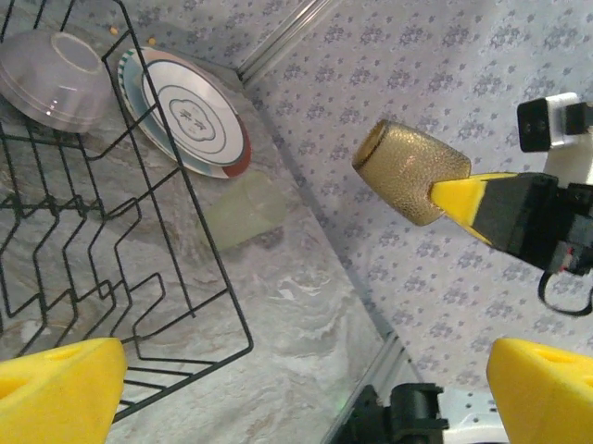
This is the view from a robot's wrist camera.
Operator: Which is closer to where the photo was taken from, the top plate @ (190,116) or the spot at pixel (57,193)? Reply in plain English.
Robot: Out of the top plate @ (190,116) and the spot at pixel (57,193), closest to the camera is the spot at pixel (57,193).
